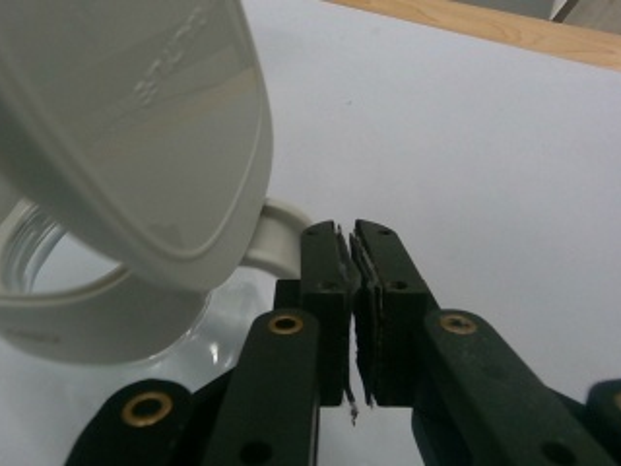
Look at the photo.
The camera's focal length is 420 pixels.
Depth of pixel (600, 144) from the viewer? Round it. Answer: I'd estimate 0.26 meters.
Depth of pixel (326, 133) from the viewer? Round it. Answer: I'd estimate 0.29 meters.
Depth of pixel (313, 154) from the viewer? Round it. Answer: I'd estimate 0.28 meters.
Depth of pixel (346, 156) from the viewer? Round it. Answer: I'd estimate 0.27 meters.
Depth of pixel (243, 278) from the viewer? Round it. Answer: I'd estimate 0.22 meters.
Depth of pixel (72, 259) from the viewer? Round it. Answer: I'd estimate 0.24 meters.
